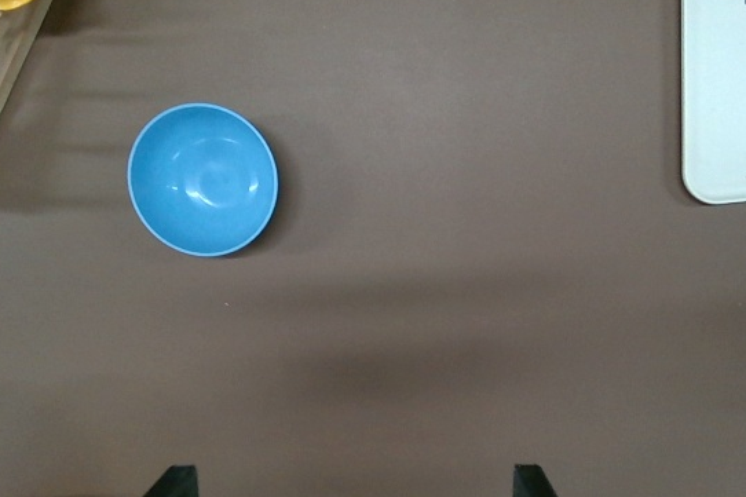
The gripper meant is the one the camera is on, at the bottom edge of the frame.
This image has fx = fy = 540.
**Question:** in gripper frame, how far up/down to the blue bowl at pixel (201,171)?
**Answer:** up: 13.0 cm

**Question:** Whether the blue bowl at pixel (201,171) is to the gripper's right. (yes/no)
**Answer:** no

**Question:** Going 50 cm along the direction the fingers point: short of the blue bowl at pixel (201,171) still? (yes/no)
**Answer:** no

